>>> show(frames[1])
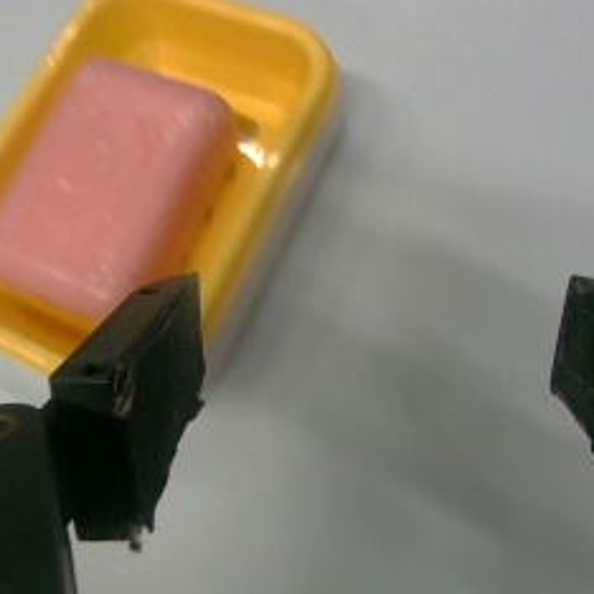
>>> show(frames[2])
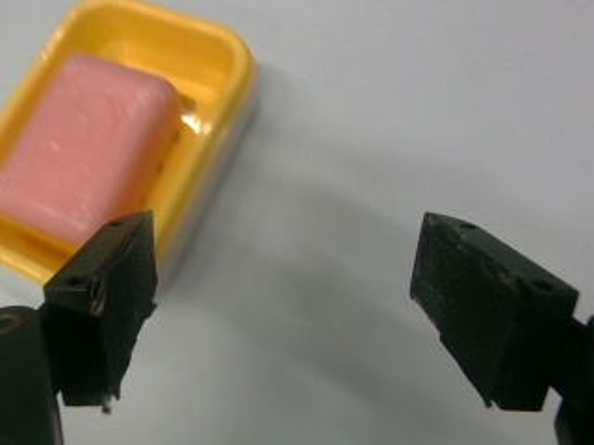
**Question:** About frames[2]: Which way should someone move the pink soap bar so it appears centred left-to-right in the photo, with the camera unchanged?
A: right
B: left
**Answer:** A

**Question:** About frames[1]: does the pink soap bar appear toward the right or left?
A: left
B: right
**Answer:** A

